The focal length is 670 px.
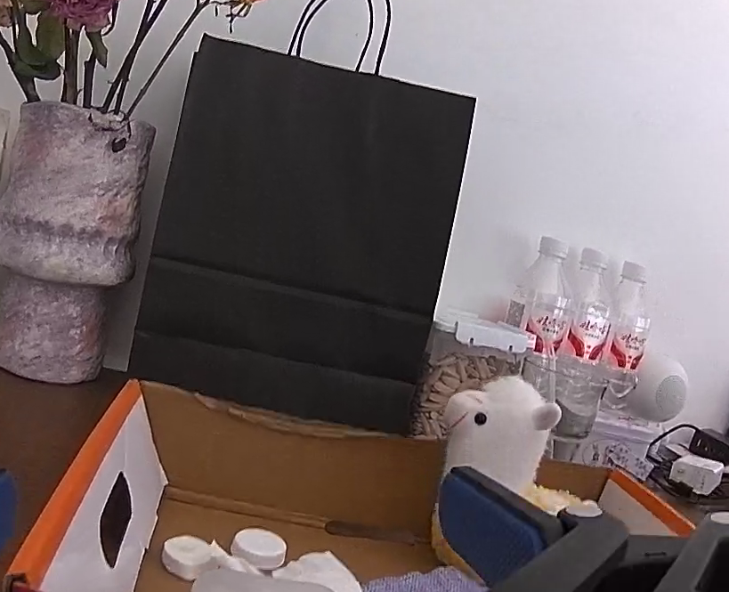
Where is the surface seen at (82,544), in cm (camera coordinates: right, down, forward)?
(-9.9, 9.1, 21.2)

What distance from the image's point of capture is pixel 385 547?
39.4 cm

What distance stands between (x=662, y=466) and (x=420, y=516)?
45.6 cm

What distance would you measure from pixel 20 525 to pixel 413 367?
0.38 meters

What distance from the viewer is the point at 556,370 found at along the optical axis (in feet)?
2.10

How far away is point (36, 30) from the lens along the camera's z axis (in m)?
0.49

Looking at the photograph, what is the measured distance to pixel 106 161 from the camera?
511mm

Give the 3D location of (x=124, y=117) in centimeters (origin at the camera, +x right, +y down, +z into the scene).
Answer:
(-19.6, -15.0, 51.3)

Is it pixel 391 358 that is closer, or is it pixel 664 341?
pixel 391 358

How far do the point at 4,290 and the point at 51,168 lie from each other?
12.7 cm

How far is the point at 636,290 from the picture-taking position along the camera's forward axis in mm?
748

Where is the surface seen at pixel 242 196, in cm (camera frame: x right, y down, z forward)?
(-10.2, -8.5, 55.1)

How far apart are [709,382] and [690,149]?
314mm

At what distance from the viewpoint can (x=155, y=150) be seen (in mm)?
612

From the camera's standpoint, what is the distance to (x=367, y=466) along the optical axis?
0.40m

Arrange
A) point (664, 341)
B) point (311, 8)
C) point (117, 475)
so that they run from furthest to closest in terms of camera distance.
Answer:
point (664, 341) > point (311, 8) > point (117, 475)

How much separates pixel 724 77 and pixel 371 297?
621mm

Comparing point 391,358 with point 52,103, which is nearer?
point 52,103

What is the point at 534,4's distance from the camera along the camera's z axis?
2.320 ft

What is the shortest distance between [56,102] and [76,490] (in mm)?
384

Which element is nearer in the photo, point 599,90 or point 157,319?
point 157,319

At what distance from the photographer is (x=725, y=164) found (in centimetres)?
80.3

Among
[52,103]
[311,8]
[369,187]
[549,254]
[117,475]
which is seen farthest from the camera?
[549,254]
